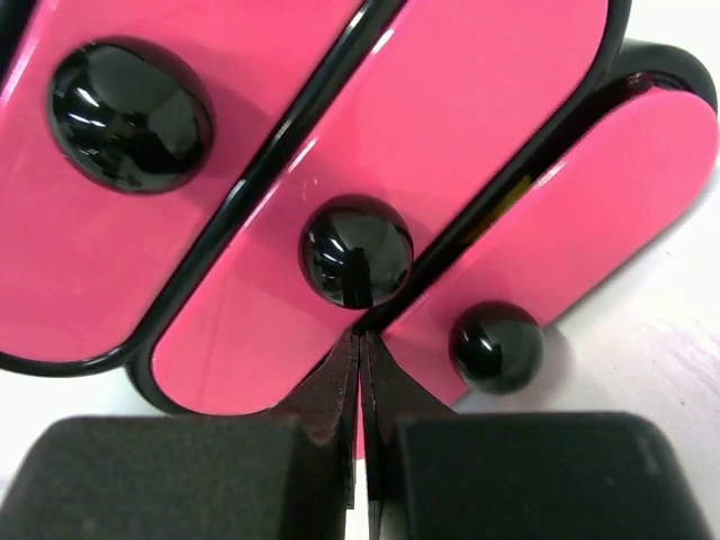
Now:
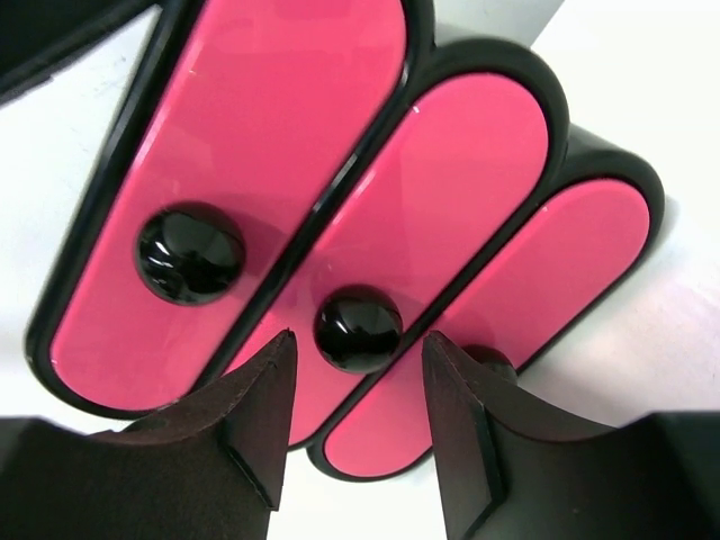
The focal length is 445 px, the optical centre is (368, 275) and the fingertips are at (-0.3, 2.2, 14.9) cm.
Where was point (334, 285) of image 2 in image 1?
[326, 196]
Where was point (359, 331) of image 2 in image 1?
[359, 253]
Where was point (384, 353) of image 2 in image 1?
[389, 284]
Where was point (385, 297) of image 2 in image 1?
[393, 213]
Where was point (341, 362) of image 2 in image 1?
[334, 292]
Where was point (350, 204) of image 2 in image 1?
[356, 78]
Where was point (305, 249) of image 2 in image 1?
[292, 140]
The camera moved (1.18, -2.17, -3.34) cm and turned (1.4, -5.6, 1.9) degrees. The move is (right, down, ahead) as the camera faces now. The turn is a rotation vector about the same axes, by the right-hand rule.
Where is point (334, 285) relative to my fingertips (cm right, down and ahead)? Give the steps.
Same point in image 1: (326, 196)
Lens distortion: small
Without the rotation = (326, 196) rotated by (-1.4, 5.6, -1.9) degrees = (367, 208)
Shift in y = 208 − 285 = -77 px
Pixels from centre = 208 − 275 = -67 px
Depth = (focal length × move down − pixels from centre × move ahead) / shift = (445 × (-2.17) − (-67) × (-3.34)) / (-77) = (-965.65 − 223.78) / (-77) = -1189.43 / (-77) = 15.4 cm
Right of the camera = (x − centre x) × depth / focal length = (334 − 368) × 15.4 / 445 = -1.2 cm
Down from the camera = (y − centre y) × depth / focal length = (285 − 275) × 15.4 / 445 = 0.3 cm
Offset = (right, down, depth) − fingertips = (-1.2, 0.3, 15.4) − (-0.3, 2.2, 14.9) = (-0.9, -1.9, 0.5) cm
Between the fingers? no
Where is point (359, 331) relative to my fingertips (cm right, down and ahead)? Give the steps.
Same point in image 1: (359, 253)
Lens distortion: small
Without the rotation = (359, 253) rotated by (-1.4, 5.6, -1.9) degrees = (402, 263)
Shift in y = 263 − 331 = -68 px
Pixels from centre = 263 − 275 = -12 px
Depth = (focal length × move down − pixels from centre × move ahead) / shift = (445 × (-2.17) − (-12) × (-3.34)) / (-68) = (-965.65 − 40.08) / (-68) = -1005.73 / (-68) = 14.8 cm
Right of the camera = (x − centre x) × depth / focal length = (359 − 368) × 14.8 / 445 = -0.3 cm
Down from the camera = (y − centre y) × depth / focal length = (331 − 275) × 14.8 / 445 = 1.9 cm
Offset = (right, down, depth) − fingertips = (-0.3, 1.9, 14.8) − (-0.3, 2.2, 14.9) = (0.0, -0.3, -0.1) cm
Between the fingers? yes
